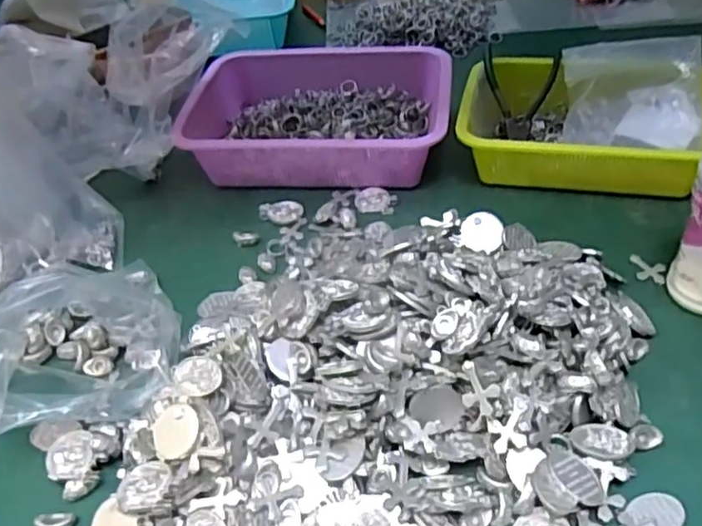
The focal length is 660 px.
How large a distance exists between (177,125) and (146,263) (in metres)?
0.15

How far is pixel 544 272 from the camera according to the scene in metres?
0.53

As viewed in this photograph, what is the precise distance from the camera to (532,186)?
2.311 ft

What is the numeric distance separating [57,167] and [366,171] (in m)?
0.33

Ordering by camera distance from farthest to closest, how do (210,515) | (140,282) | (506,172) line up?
(506,172) → (140,282) → (210,515)

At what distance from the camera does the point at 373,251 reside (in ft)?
2.08

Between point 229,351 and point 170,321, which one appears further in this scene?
point 170,321

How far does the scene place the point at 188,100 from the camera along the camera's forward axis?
0.75 meters

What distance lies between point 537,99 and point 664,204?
19.8cm

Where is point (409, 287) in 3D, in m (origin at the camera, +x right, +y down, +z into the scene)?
(0.045, 0.019, 0.512)

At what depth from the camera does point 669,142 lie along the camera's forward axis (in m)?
0.68

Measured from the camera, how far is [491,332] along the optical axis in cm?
49.4

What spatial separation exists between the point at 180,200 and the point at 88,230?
110mm

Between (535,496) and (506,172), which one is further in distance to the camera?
(506,172)

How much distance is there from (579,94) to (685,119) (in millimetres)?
113

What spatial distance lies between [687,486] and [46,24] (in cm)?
91.2

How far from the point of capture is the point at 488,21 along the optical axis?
3.343 feet

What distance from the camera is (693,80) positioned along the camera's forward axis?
71.5 centimetres

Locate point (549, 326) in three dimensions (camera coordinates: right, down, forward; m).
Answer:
(0.144, 0.046, 0.480)

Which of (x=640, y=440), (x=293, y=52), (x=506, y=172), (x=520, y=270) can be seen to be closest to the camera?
(x=640, y=440)

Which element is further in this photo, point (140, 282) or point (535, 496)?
point (140, 282)

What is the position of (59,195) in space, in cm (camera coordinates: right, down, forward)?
(-30.8, -7.1, 70.0)

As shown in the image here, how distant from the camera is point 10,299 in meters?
0.47
